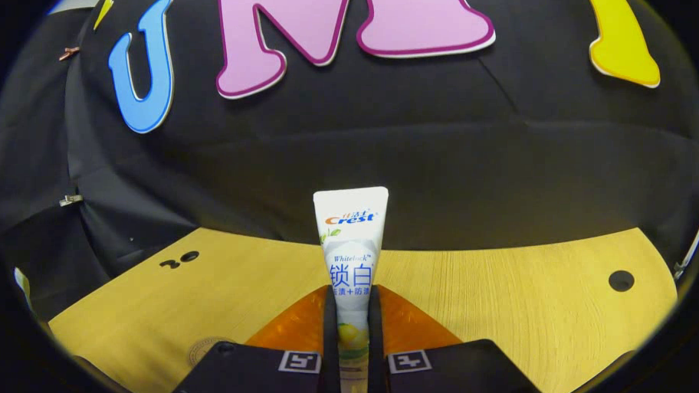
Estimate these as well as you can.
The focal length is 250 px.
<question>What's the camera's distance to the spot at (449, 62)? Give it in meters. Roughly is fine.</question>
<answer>About 0.20m from the camera.</answer>
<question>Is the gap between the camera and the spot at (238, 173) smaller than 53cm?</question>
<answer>Yes</answer>
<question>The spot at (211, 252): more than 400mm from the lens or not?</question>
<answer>Yes</answer>
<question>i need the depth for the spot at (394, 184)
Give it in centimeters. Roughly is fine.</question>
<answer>Depth: 32cm.</answer>
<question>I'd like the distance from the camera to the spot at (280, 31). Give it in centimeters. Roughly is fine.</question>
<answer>I'd say 22cm.</answer>
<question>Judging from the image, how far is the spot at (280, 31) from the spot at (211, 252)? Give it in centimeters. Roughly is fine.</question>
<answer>Around 53cm.</answer>
